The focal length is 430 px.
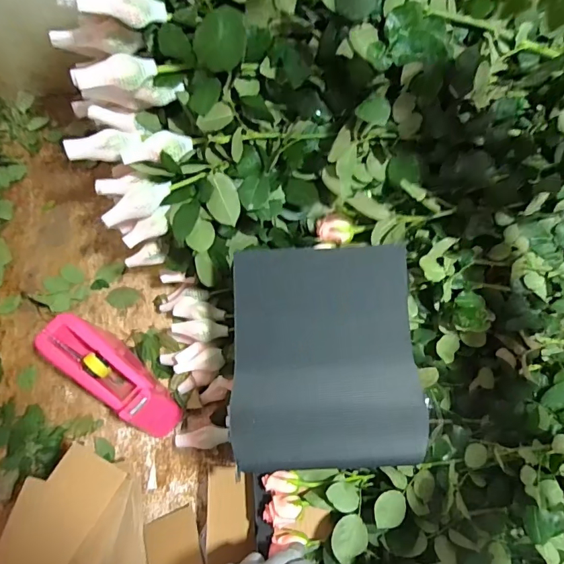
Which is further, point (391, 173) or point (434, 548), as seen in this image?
point (391, 173)

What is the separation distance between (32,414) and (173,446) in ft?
0.70

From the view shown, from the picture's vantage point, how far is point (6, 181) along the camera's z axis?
33.81 inches

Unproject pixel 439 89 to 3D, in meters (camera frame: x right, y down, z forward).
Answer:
(0.199, -0.230, 0.565)

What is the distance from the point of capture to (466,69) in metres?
0.55

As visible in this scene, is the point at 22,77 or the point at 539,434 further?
the point at 22,77

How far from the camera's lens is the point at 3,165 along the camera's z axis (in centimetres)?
86.7

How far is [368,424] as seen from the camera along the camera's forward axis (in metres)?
0.44

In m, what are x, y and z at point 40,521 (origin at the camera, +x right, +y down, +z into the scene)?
(-0.279, 0.281, 0.485)

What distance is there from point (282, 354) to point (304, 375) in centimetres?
3.6

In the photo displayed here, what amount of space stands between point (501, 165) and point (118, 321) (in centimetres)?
63.2

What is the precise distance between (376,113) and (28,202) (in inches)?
25.52

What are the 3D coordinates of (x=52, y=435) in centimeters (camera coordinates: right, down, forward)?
(-33.8, 23.5, 64.3)

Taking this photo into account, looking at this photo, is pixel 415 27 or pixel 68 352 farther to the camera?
pixel 68 352

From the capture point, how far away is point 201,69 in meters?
0.52

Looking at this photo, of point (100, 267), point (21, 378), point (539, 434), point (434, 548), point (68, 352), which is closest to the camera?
point (434, 548)

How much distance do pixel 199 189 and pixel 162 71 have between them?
0.414 feet

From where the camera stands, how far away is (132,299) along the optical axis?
2.445 ft

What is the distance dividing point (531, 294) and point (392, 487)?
31.7cm

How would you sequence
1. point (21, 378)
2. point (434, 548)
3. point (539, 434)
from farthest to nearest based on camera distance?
point (21, 378) > point (539, 434) > point (434, 548)

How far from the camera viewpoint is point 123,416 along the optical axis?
1.847ft

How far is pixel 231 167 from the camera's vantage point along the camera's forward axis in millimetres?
577

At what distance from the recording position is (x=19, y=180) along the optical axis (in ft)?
2.84
